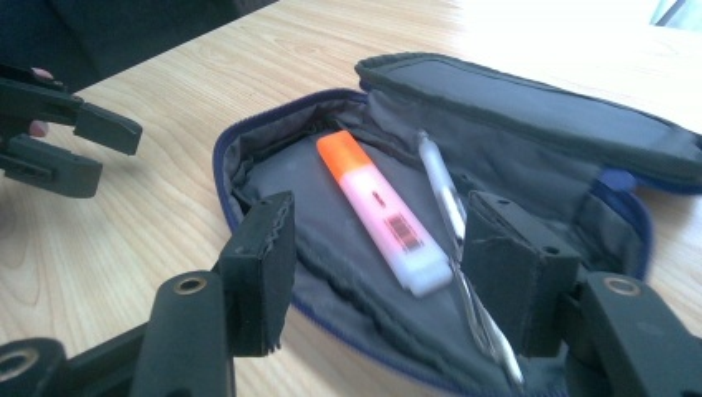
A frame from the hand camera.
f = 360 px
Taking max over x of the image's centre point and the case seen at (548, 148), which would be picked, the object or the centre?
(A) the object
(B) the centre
A
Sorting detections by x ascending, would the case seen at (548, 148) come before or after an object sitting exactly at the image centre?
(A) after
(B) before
A
